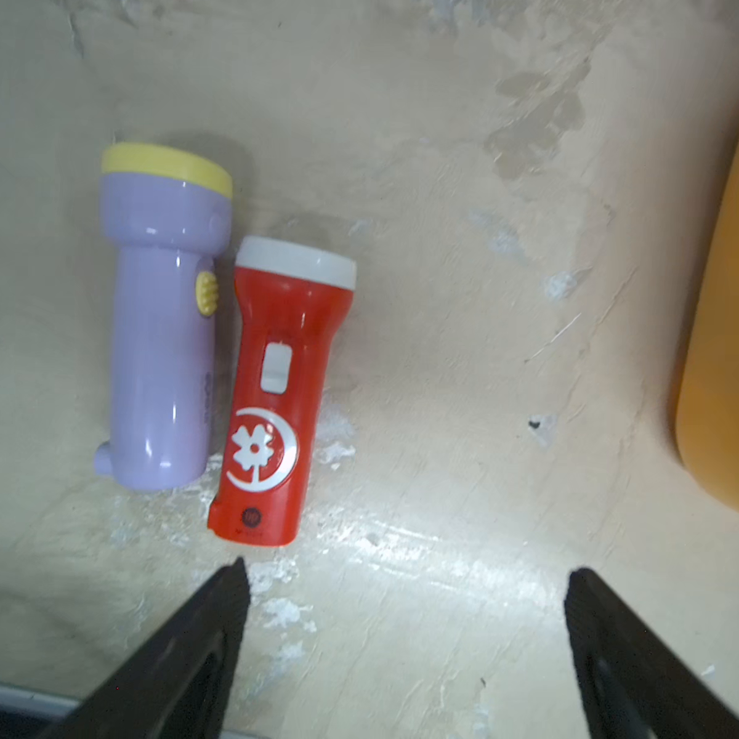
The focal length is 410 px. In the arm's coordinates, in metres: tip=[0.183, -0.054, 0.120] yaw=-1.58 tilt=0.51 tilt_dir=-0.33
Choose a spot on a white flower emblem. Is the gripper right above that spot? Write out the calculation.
White flower emblem: pixel (254, 452)
Spot straight below the gripper: (373, 472)
Gap right in the image ~ -0.049 m
Gap up in the image ~ 0.018 m
Image right, in the arm's axes = (cos(yaw), sin(yaw)) = (cos(-1.58), sin(-1.58)) = (-0.009, -1.000)
Image up, in the arm's axes = (-sin(yaw), cos(yaw)) = (1.000, -0.009)
Move = gap right * image right + gap up * image up = -0.049 * (-0.009, -1.000) + 0.018 * (1.000, -0.009) = (0.018, 0.049) m
Goal = tip + move = (0.183, -0.054) + (0.018, 0.049) = (0.201, -0.005) m
Distance to move = sqrt(0.018**2 + 0.049**2) = 0.052 m
Lined up (within 0.02 m)? 0.052 >= 0.02, so no
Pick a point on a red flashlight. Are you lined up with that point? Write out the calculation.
Red flashlight: pixel (295, 283)
Spot straight below the gripper: (373, 472)
Gap right in the image ~ -0.032 m
Gap up in the image ~ 0.078 m
Image right, in the arm's axes = (cos(yaw), sin(yaw)) = (cos(-1.58), sin(-1.58)) = (-0.009, -1.000)
Image up, in the arm's axes = (-sin(yaw), cos(yaw)) = (1.000, -0.009)
Move = gap right * image right + gap up * image up = -0.032 * (-0.009, -1.000) + 0.078 * (1.000, -0.009) = (0.078, 0.031) m
Goal = tip + move = (0.183, -0.054) + (0.078, 0.031) = (0.261, -0.023) m
Distance to move = sqrt(0.078**2 + 0.031**2) = 0.084 m
Lined up (within 0.02 m)? 0.084 >= 0.02, so no
